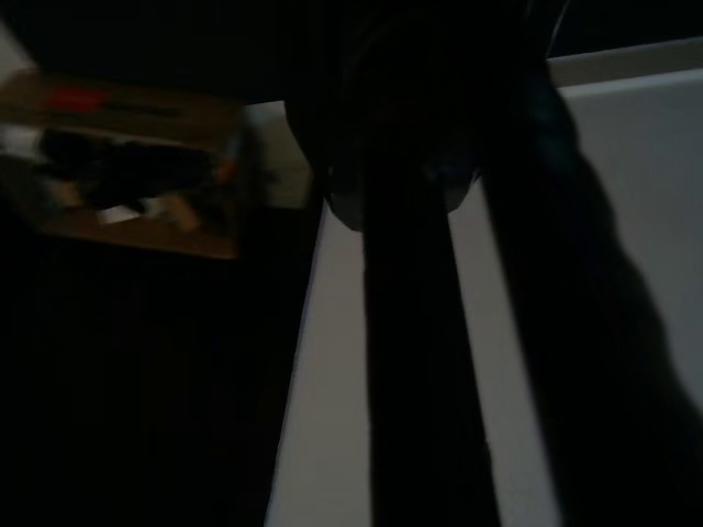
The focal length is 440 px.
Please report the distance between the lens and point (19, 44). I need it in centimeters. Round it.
74
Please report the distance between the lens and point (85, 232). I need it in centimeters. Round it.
84
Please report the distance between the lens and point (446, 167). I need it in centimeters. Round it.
7
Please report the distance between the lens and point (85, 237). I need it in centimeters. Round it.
83
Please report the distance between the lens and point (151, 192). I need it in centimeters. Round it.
76
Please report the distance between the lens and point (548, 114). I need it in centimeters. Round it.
7
